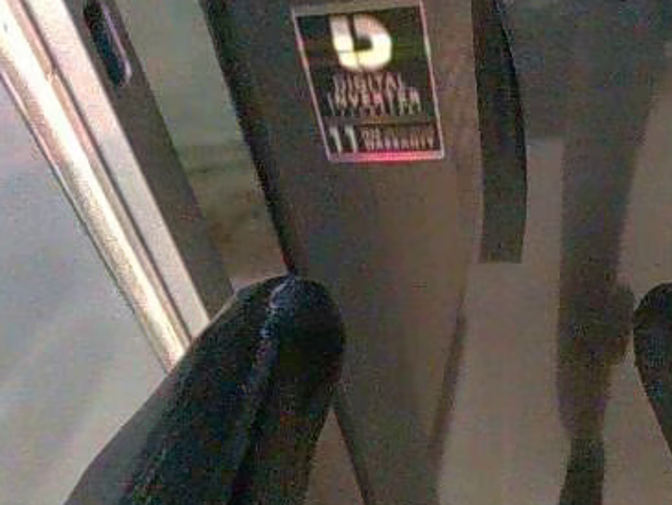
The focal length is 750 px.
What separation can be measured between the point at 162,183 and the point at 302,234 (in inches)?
2.31

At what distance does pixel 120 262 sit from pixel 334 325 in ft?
0.62

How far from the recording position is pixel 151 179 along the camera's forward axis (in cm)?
27.6

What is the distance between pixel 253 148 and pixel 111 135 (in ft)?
0.17

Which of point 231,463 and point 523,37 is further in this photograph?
point 523,37

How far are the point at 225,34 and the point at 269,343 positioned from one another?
19.8cm

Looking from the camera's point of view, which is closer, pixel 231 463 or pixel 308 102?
pixel 231 463

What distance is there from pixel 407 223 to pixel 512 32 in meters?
0.09

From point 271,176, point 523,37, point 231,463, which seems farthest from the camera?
point 271,176

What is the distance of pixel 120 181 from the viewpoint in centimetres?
26.7

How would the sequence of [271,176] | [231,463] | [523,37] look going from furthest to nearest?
1. [271,176]
2. [523,37]
3. [231,463]

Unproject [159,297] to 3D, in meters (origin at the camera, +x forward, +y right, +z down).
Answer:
(0.293, -0.066, 0.017)

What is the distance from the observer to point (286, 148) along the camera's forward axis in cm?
28.2

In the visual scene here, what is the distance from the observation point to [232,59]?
263 mm

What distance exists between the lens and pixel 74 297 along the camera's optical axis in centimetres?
25.4

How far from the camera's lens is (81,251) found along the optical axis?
257 millimetres

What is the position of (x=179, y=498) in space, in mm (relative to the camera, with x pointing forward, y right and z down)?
(64, -13, 20)

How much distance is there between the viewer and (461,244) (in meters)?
0.29

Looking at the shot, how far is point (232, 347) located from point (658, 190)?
22.2 cm

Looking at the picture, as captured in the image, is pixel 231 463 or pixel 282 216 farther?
pixel 282 216

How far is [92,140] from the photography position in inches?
10.04

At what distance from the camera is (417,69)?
247 mm

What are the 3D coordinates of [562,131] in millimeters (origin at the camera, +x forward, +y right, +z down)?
(249, 77, -41)
